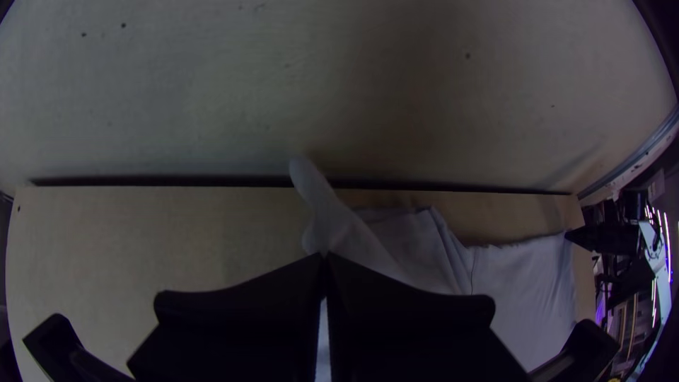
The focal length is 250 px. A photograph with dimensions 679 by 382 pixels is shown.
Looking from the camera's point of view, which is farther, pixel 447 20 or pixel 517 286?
pixel 517 286

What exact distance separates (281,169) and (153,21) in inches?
6.23

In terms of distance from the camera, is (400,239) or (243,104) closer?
(243,104)

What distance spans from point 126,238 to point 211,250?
78mm

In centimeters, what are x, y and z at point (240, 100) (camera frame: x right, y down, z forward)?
(-5.0, -5.7, 13.4)

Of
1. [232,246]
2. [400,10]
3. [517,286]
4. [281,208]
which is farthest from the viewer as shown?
[517,286]

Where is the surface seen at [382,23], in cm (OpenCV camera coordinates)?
(2.9, -8.5, 9.7)

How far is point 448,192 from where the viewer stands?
263 mm

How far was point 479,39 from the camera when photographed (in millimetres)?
100

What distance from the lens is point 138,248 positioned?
0.485ft

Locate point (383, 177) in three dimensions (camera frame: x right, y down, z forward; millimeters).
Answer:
(61, -17, 244)

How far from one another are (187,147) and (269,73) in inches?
3.56

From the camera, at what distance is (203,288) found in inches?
6.03

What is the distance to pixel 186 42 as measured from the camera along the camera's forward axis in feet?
0.291

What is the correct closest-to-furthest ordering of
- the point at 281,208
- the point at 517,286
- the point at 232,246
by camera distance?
1. the point at 232,246
2. the point at 281,208
3. the point at 517,286

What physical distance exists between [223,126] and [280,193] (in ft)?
0.244

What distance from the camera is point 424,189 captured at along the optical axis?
0.268 meters

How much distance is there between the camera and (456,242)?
8.61 inches

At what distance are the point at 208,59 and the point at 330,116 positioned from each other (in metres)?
0.087

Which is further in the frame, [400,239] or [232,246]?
[400,239]

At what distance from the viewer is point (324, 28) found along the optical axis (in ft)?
0.322

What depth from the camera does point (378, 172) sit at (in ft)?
0.773
